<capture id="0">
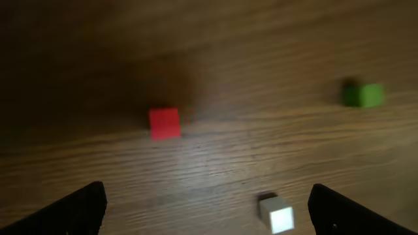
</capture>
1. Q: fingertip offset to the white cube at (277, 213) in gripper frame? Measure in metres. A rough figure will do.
0.07 m to the right, 0.12 m down, 0.09 m forward
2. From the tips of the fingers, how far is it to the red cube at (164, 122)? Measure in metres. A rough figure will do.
0.13 m
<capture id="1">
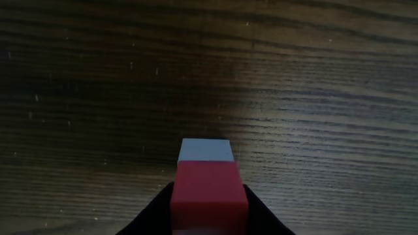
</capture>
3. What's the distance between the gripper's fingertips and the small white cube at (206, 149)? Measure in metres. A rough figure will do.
0.02 m
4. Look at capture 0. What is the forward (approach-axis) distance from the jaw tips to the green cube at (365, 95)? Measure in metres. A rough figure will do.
0.18 m
